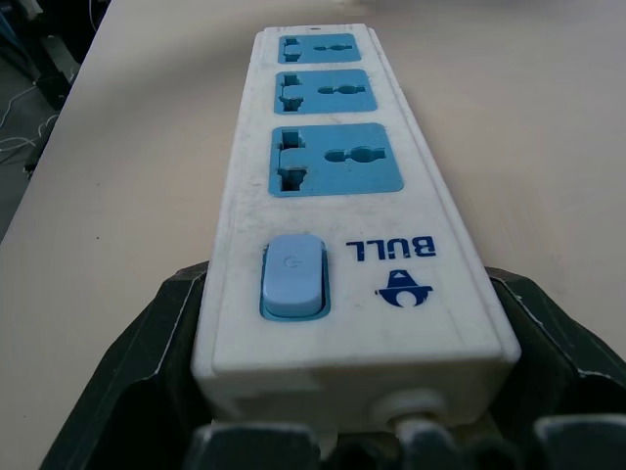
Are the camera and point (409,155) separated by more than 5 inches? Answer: no
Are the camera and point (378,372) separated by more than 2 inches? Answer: yes
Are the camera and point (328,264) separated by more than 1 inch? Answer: yes
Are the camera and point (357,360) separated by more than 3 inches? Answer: no
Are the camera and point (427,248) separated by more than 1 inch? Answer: yes
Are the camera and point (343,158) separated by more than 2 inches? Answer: yes
